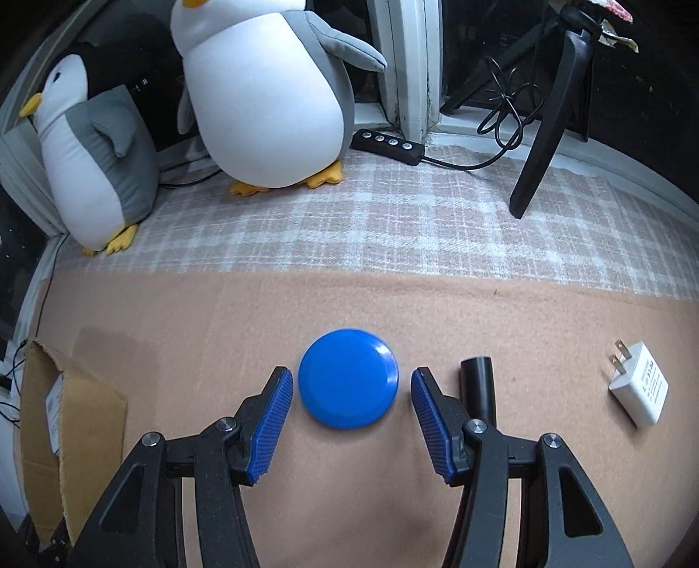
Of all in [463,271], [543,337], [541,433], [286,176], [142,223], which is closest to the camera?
[541,433]

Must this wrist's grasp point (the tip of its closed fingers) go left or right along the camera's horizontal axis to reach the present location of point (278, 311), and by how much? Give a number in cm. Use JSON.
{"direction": "left", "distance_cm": 4.5}

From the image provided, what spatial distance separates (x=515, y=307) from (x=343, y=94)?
0.186 m

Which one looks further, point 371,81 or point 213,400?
point 371,81

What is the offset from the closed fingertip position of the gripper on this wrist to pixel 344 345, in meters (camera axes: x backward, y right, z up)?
(-0.004, -0.004, 0.015)

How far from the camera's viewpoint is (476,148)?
205mm

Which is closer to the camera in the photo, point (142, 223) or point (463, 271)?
point (463, 271)

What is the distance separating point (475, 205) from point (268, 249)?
0.518ft

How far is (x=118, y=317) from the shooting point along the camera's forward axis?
0.187 meters

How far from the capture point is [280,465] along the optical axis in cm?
12.3

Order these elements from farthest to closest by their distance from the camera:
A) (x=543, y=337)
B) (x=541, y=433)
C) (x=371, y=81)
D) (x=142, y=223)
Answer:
(x=142, y=223) > (x=371, y=81) > (x=543, y=337) > (x=541, y=433)

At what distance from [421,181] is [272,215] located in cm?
12.3

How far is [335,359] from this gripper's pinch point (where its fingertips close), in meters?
0.012

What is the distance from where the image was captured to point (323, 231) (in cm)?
18.7

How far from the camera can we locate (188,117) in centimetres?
16.6

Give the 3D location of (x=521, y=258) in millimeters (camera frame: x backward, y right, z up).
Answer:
(-155, 116, 30)

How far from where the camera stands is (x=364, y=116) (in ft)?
0.745

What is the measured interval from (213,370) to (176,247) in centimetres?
13.4

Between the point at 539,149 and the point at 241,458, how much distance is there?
0.230 metres

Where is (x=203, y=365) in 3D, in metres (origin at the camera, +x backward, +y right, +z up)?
(-0.154, -0.096, -0.041)

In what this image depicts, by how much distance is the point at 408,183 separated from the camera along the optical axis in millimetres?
198

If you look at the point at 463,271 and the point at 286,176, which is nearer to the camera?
the point at 463,271

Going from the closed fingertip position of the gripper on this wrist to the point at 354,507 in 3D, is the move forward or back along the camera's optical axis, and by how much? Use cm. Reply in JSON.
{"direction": "back", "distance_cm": 2.0}

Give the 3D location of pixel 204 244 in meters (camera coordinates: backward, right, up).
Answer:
(-0.203, -0.125, 0.050)

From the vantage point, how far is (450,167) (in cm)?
19.8

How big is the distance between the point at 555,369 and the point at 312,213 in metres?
0.198

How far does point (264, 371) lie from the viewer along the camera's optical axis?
0.483 feet
